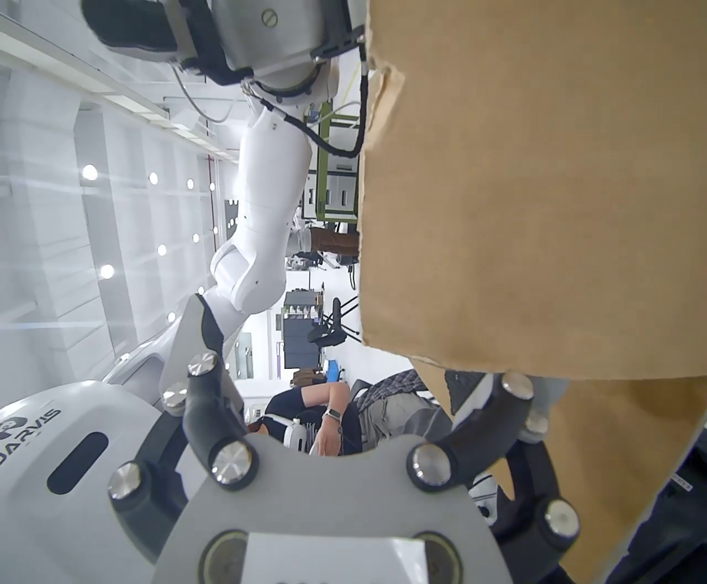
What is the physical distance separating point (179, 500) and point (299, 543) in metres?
0.042

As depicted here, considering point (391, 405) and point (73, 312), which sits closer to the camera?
point (391, 405)

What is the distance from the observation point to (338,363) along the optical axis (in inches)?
169.79

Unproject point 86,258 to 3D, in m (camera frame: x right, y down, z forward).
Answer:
(-4.005, -0.346, 3.735)

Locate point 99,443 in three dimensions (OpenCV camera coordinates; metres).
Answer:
(-0.259, 0.168, 0.248)

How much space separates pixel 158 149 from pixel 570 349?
21.881 feet

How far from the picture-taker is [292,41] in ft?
0.447

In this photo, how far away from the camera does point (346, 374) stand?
387.8 centimetres

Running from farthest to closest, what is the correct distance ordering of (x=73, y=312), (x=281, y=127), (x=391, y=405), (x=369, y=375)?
1. (x=73, y=312)
2. (x=369, y=375)
3. (x=391, y=405)
4. (x=281, y=127)

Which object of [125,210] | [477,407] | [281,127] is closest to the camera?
[477,407]

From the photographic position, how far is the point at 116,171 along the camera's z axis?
4079 mm

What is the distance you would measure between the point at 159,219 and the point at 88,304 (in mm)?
2003

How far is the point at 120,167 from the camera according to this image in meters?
4.145

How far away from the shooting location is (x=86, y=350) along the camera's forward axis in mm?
3689

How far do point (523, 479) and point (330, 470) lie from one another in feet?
0.184

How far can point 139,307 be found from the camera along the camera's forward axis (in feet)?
14.667

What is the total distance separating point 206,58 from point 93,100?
226.77 inches

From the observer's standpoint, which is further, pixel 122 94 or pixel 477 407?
pixel 122 94

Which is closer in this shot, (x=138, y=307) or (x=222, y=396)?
(x=222, y=396)

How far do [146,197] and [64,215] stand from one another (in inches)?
55.75

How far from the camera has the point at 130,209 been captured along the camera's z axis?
14.246ft

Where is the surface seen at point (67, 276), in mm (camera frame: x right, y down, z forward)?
(-4039, -64, 3460)

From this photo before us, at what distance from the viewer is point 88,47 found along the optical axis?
292.8cm
